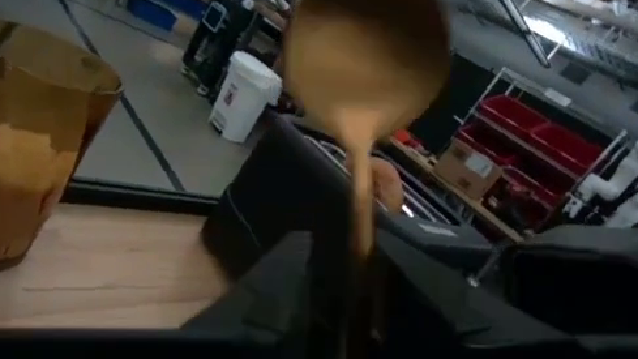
Input: Compute the distance from the fingertips to the gold spoon at x=365, y=37. (in mm)
Output: 62 mm.
